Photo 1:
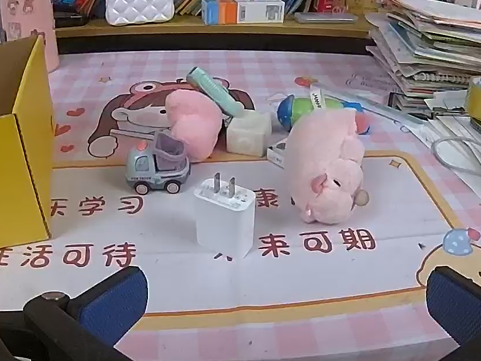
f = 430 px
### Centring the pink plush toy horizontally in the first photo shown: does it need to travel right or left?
Left

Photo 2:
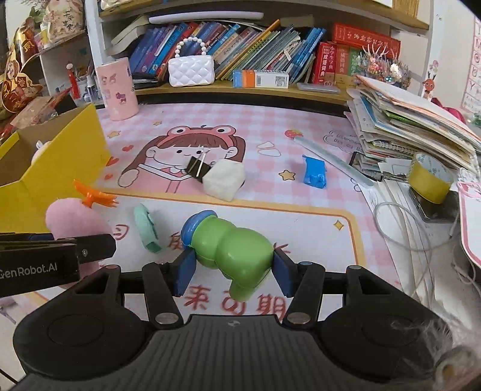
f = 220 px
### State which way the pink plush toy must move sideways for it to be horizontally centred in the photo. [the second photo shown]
Right

